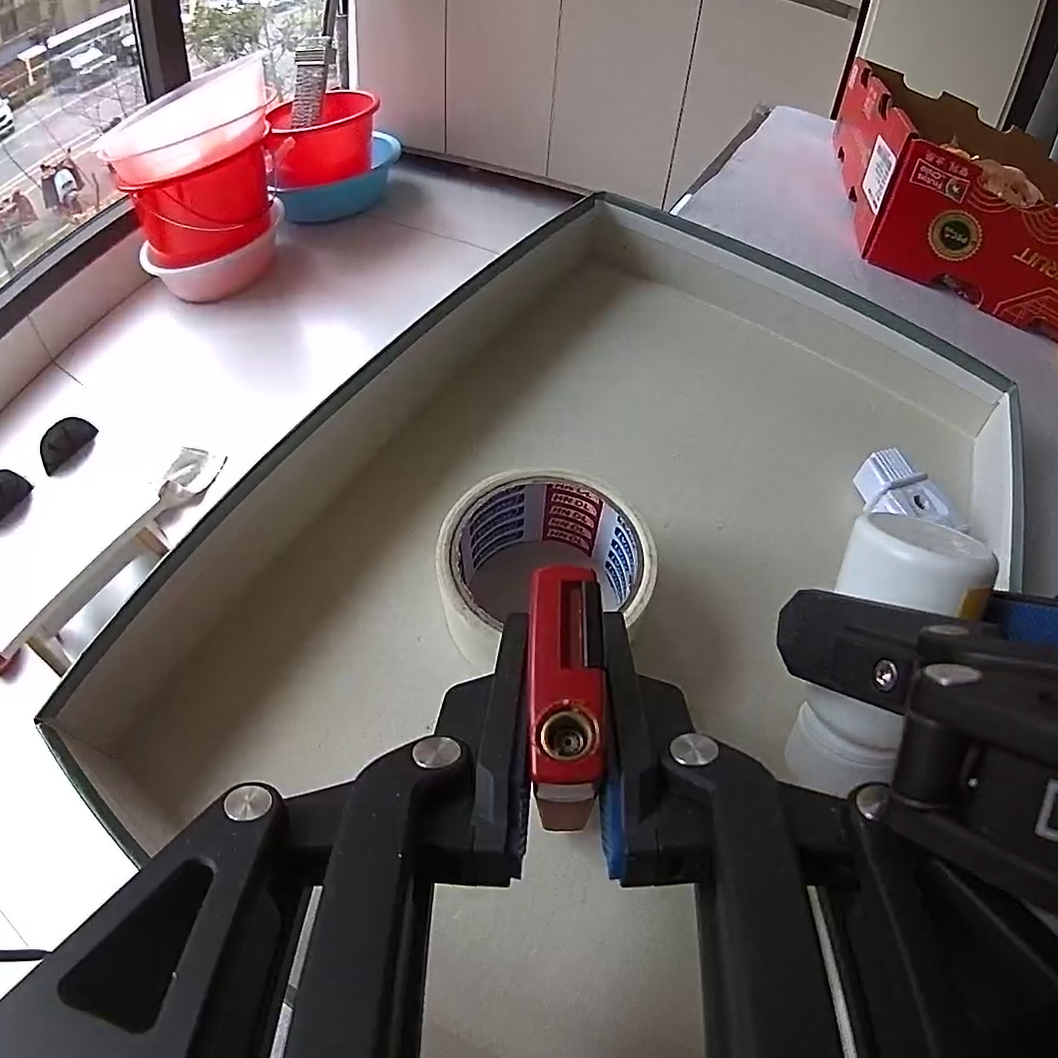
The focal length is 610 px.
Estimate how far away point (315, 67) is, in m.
1.054
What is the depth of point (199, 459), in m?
0.834
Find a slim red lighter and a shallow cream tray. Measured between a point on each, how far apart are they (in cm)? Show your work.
Slim red lighter: at (564, 677), depth ≈ 8.1 cm
Shallow cream tray: at (998, 437), depth ≈ 20.1 cm
Offset across the image ≈ 18.1 cm
Depth offset = 20.1 − 8.1 = 12.0 cm
Distance = √(offset across the image² + depth offset²) = √(18.1² + 12.0²) = 21.7 cm
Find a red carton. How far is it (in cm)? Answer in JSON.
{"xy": [1024, 236], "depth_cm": 26.0}
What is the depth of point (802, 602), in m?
0.119
